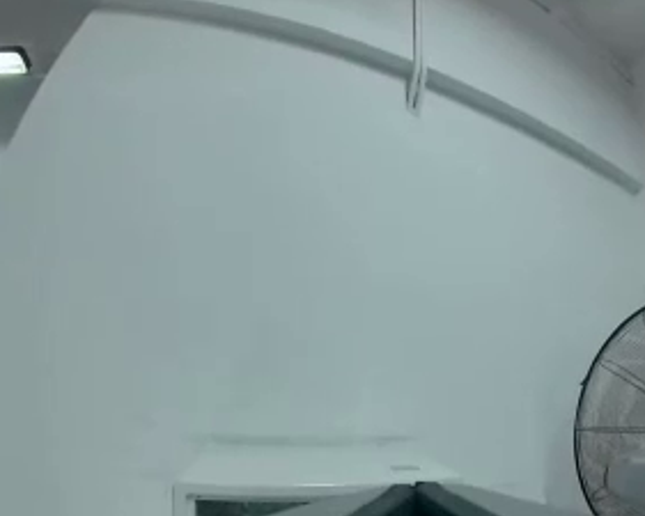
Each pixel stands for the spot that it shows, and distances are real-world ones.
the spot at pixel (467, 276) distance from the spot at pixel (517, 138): 0.622 metres
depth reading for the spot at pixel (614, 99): 1.348 metres
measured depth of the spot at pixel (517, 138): 1.094 metres
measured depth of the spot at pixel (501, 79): 1.100 metres
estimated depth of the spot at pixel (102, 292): 0.682 metres
